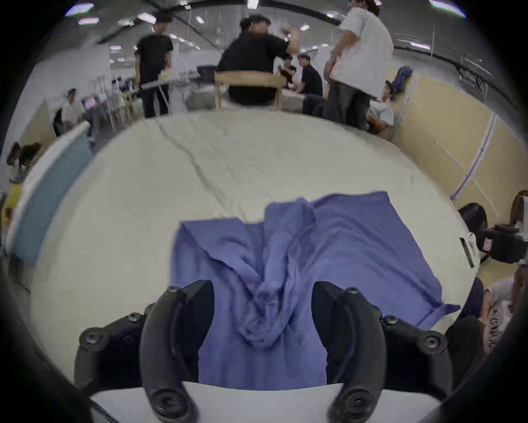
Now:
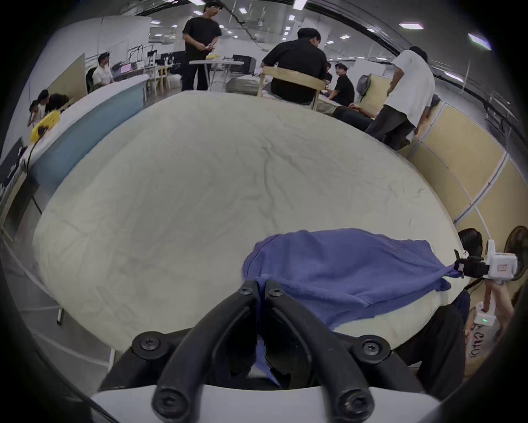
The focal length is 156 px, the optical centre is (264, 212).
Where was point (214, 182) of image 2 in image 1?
[136, 262]
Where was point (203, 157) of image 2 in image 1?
[128, 223]
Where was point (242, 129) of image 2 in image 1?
[177, 165]
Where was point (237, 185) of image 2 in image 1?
[158, 262]
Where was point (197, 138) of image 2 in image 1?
[126, 194]
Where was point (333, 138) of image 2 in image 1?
[296, 143]
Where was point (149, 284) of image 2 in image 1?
out of view
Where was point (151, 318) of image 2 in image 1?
out of view
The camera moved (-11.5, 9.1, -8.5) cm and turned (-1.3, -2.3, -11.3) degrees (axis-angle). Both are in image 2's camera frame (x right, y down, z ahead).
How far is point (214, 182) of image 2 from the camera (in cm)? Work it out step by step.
Match in image 1: (136, 262)
Lens distortion: too large to triangulate
Depth by eye ≈ 28.3 cm
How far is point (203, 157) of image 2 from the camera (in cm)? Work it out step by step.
Match in image 1: (128, 223)
Lens distortion: too large to triangulate
Depth by eye ≈ 32.4 cm
